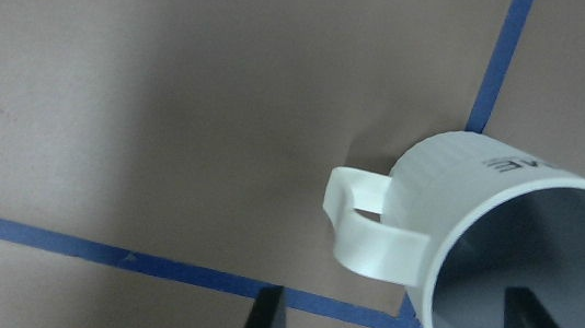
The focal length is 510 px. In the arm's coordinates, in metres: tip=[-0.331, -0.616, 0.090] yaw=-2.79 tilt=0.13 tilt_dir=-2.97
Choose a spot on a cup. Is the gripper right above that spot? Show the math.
Cup: at (446, 239)
Spot straight below the gripper: (356, 223)
Gap right in the image ≈ 0.015 m
Gap up in the image ≈ 0.024 m, ignoring height (the point only appears below the landing spot because of the viewpoint)
Image right, in the arm's axes = (cos(yaw), sin(yaw)) = (cos(-2.79), sin(-2.79)) = (-0.939, -0.344)
Image up, in the arm's axes = (-sin(yaw), cos(yaw)) = (0.344, -0.939)
Move = gap right × image right + gap up × image up = 0.015 × (-0.939, -0.344) + 0.024 × (0.344, -0.939) = (-0.006, -0.028) m
New position = tip + move = (-0.331, -0.616) + (-0.006, -0.028) = (-0.337, -0.644) m
Length of the move = √((-0.006)² + (-0.028)²) = 0.029 m
Lined up (within 0.02 m)? 0.029 ≥ 0.02, so no
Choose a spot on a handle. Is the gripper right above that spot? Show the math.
Handle: at (383, 253)
Spot straight below the gripper: (356, 223)
Gap right in the image ≈ -0.002 m
Gap up in the image ≈ 0.018 m, ignoring height (the point only appears below the landing spot because of the viewpoint)
Image right, in the arm's axes = (cos(yaw), sin(yaw)) = (cos(-2.79), sin(-2.79)) = (-0.939, -0.344)
Image up, in the arm's axes = (-sin(yaw), cos(yaw)) = (0.344, -0.939)
Move = gap right × image right + gap up × image up = -0.002 × (-0.939, -0.344) + 0.018 × (0.344, -0.939) = (0.008, -0.016) m
New position = tip + move = (-0.331, -0.616) + (0.008, -0.016) = (-0.323, -0.632) m
Length of the move = √(0.008² + (-0.016)²) = 0.018 m
Lined up (within 0.02 m)? 0.018 < 0.02, so yes
